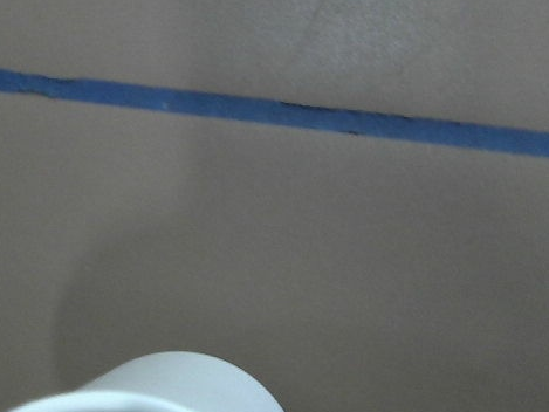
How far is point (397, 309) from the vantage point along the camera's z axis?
8.26 inches

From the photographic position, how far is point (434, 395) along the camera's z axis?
206 mm

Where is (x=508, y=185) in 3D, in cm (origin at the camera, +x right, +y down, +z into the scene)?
(9.1, -0.8, 21.5)

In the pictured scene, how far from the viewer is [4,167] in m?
0.22

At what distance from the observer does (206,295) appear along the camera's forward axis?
0.21 m

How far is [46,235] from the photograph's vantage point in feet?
0.71

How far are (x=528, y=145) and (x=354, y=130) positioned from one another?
6.8cm

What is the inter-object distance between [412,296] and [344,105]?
80mm

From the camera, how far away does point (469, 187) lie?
8.46 inches

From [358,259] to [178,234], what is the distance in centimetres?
7.2

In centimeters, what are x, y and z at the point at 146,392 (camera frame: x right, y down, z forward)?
(-3.5, 5.1, 14.4)

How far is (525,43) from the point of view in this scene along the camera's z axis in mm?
221

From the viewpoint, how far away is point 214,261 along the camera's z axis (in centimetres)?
21.3

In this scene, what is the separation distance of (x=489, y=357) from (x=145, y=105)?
0.550 ft

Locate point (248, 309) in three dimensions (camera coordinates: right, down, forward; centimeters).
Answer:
(-1.0, 4.1, 21.1)

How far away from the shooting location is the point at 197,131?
22.0cm

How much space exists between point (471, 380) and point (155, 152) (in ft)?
0.50

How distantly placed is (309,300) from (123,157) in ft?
0.31
